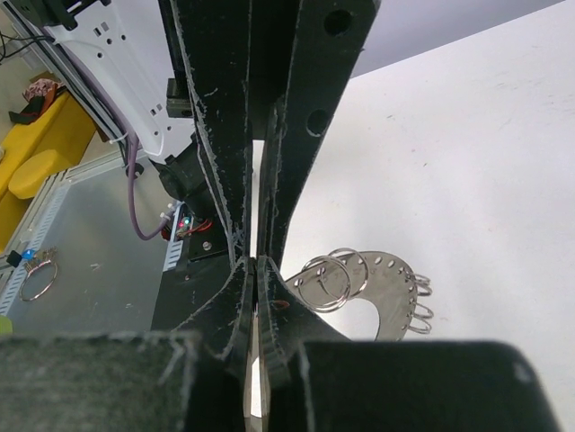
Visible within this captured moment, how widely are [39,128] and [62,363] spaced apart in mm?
3189

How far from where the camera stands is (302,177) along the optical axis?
0.143 m

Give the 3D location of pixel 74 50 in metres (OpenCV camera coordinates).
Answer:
(-0.234, -0.181, 0.409)

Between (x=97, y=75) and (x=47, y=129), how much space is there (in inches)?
105.69

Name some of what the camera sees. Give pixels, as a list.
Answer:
- keyring (384, 281)

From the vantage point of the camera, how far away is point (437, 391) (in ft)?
0.102

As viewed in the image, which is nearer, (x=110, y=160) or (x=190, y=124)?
(x=190, y=124)

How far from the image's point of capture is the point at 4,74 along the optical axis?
2.895 meters

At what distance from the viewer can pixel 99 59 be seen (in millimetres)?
426

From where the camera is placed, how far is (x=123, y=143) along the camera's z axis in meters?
0.860

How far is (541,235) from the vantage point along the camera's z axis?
42.3 cm

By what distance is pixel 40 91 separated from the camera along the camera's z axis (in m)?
2.999

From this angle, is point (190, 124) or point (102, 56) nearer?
point (102, 56)

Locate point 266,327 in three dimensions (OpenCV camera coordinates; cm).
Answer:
(-0.5, 2.4, 8.2)

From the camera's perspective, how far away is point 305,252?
0.517 m

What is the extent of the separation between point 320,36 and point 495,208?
1.382 ft

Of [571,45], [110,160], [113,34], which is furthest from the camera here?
[110,160]

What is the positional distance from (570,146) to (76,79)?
80.5cm
